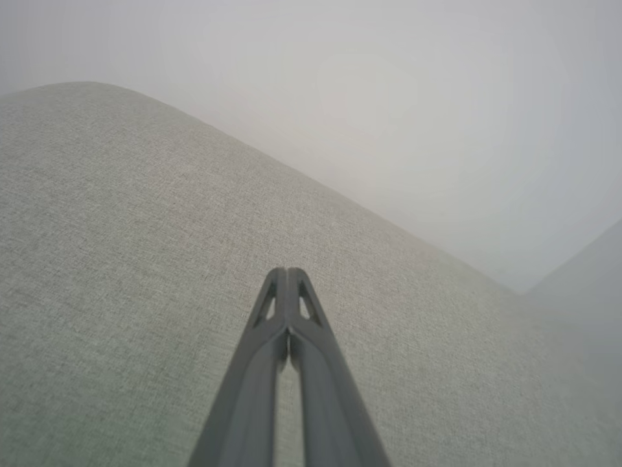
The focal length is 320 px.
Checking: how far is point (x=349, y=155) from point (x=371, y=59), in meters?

0.182 m.

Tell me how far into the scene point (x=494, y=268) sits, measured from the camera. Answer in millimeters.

796 mm.

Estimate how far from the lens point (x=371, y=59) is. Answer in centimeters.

55.7 cm.

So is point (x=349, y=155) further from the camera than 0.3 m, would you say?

Yep.

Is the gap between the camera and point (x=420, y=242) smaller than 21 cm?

Nope.

